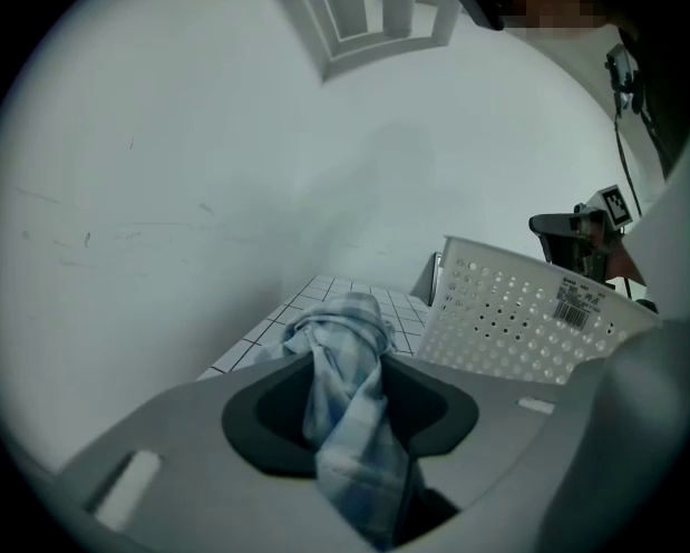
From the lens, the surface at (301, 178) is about 61.8 centimetres away.
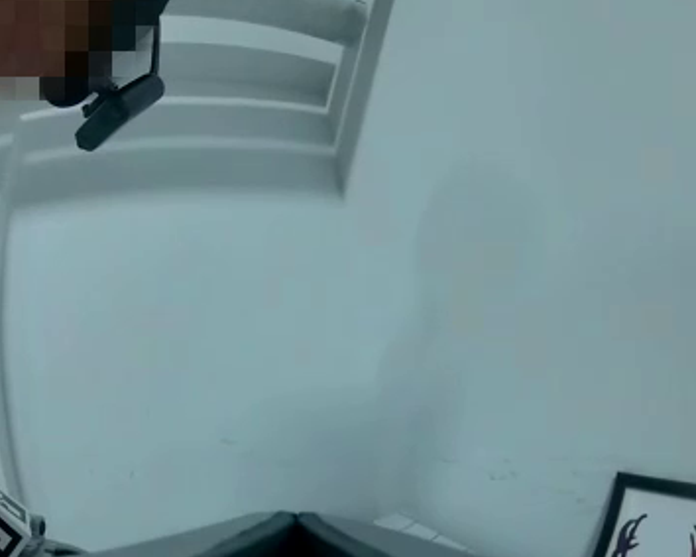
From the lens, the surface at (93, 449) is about 43.2 centimetres away.
